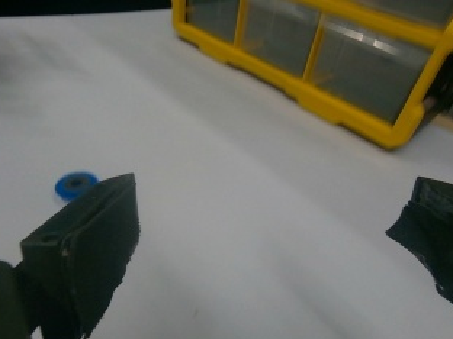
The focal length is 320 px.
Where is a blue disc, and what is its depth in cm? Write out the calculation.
Pixel: (73, 184)
Endpoints: (58, 194), (89, 174)
Span in the image = √((89 − 58)² + (194 − 174)²) = 37 px
Real span ≈ 2.6 cm
Depth = focal length × real span / span in the image = 320 × 2.6 / 37 = 22.5 cm
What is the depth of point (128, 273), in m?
0.189
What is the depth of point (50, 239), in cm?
6.2
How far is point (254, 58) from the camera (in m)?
0.426
